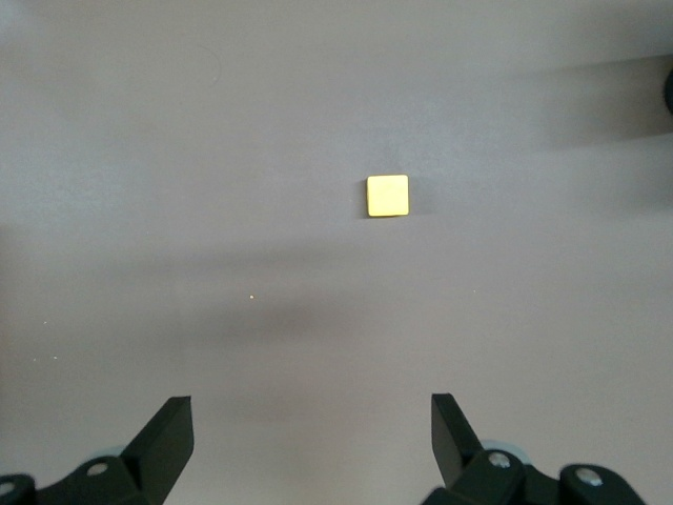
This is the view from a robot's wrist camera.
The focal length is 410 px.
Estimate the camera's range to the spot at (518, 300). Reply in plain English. The distance between the lens and the spot at (518, 300) is 22.2 inches.
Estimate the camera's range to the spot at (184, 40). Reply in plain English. The distance between the lens and the spot at (184, 40) is 21.1 inches.
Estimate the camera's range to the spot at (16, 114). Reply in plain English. The distance between the lens and the spot at (16, 114) is 21.9 inches.
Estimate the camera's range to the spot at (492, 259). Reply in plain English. The distance between the lens and the spot at (492, 259) is 21.9 inches.
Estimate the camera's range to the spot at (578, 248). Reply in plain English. The distance between the lens and the spot at (578, 248) is 21.6 inches.
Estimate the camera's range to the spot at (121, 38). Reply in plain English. The distance between the lens and the spot at (121, 38) is 21.2 inches.
